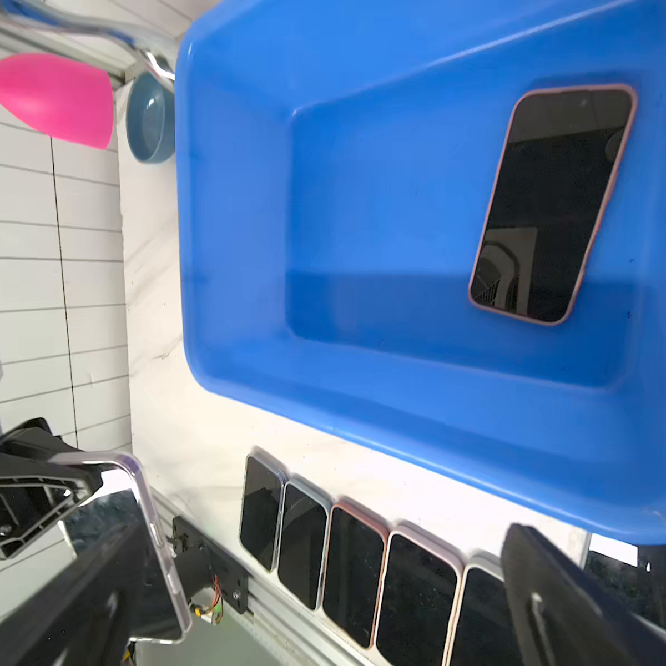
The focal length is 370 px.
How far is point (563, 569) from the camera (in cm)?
8.0
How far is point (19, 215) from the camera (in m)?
0.634
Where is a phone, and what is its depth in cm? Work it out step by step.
Position in the image: (422, 570)
Edges: (382, 592), (455, 602)
Size in the image = sqrt((455 - 382)^2 + (602 - 592)^2) = 74 px
Actual size: about 7.8 cm
Depth = focal length * actual size / size in the image = 370 * 7.8 / 74 = 39.0 cm
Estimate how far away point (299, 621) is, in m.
0.502
